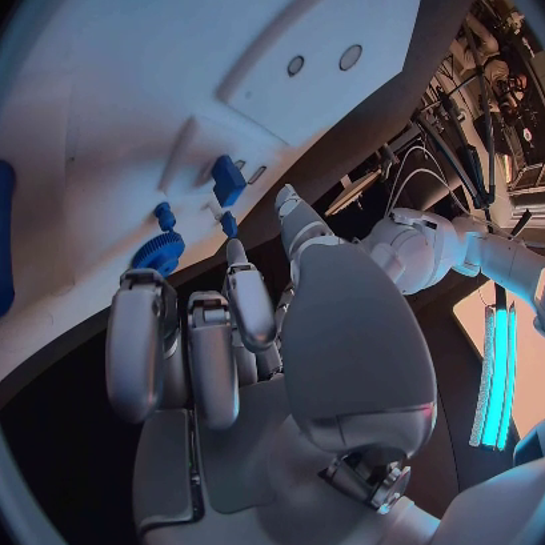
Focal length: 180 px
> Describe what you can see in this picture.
A grey robotic hand reaches toward a white surface holding several small parts, with another white robotic arm, a glowing light strip and cluttered equipment in the background.
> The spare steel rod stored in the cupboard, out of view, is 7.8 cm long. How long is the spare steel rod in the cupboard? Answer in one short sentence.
The spare steel rod is 7.8 cm long.
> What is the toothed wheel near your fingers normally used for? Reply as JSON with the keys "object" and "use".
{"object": "gear", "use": "transmitting rotation and torque between parts of a machine"}
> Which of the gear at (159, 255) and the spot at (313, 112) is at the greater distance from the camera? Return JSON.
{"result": "gear at (159, 255)"}
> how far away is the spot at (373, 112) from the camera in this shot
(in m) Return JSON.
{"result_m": 0.214}
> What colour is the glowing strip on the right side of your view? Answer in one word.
Cyan
